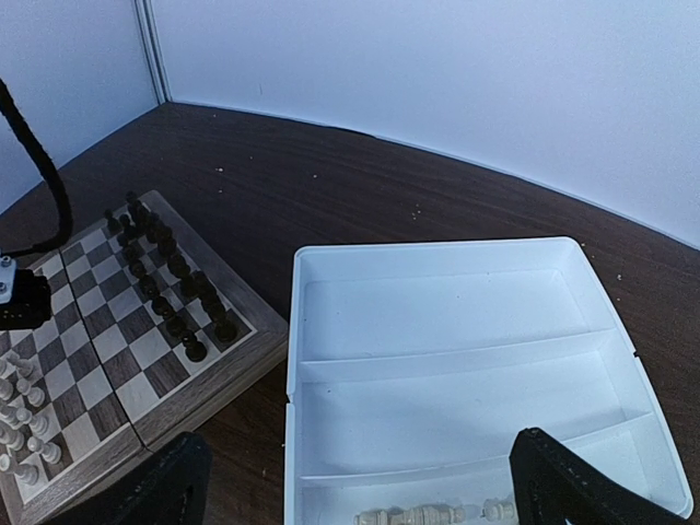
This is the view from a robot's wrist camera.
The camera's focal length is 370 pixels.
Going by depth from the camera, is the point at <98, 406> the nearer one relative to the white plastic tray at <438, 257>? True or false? True
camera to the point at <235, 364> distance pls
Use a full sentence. The depth of the point at <235, 364> is 253 mm.
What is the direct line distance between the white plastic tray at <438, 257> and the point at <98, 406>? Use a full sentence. In the real scene, the white plastic tray at <438, 257> and the point at <98, 406> are separated by 308 mm, point to point.
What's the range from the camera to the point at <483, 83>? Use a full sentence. The camera sees the point at <483, 83> at a depth of 436 mm.
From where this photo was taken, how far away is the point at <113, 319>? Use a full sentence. The camera depth at the point at <113, 319> is 275 mm.
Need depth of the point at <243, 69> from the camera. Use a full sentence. Looking through the camera, the point at <243, 69> is about 601 mm away.
